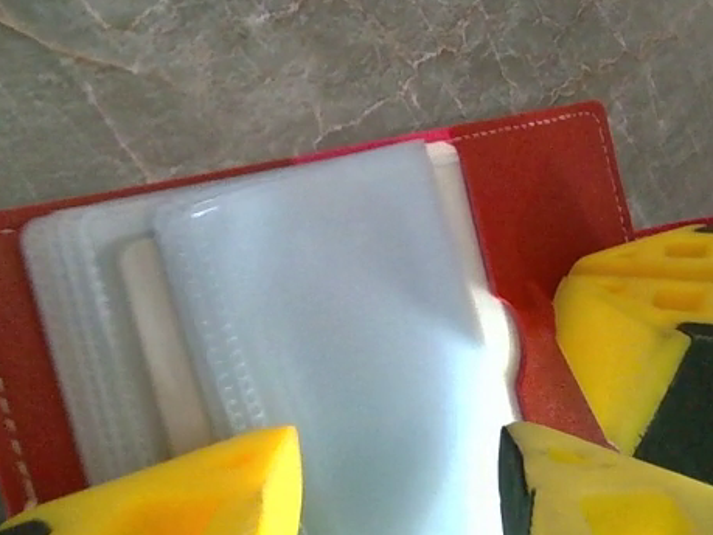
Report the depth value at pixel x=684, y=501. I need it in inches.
That's 2.7 in.
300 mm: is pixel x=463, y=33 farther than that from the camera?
nope
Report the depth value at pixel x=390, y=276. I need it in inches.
Around 4.5 in.
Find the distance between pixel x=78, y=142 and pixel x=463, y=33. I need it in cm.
They're about 9.6 cm apart.
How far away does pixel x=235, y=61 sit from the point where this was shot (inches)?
Roughly 4.6 in.
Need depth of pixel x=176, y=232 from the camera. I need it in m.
That's 0.091 m.
